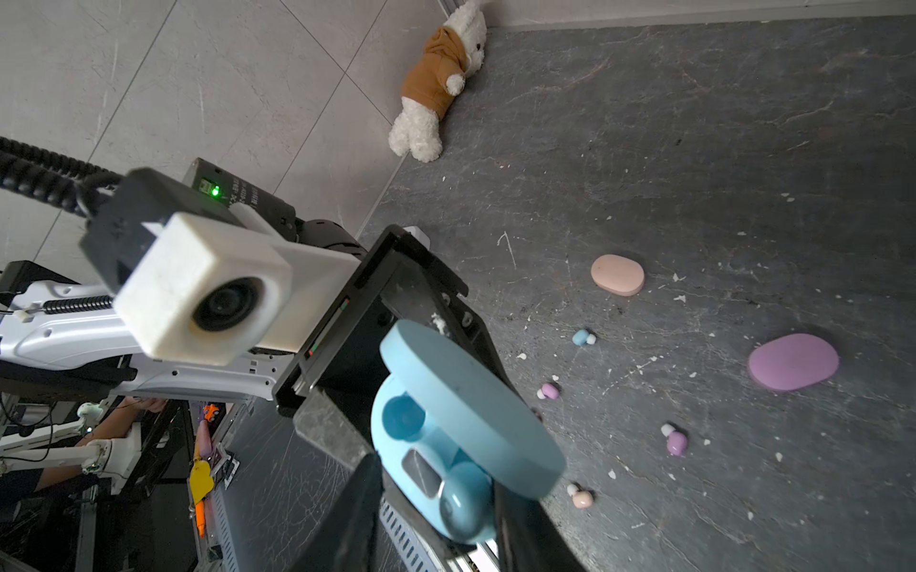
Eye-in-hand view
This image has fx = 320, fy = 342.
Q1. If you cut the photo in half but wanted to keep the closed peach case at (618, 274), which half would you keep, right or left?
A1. Right

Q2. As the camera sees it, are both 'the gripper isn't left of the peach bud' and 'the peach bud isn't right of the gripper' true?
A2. No

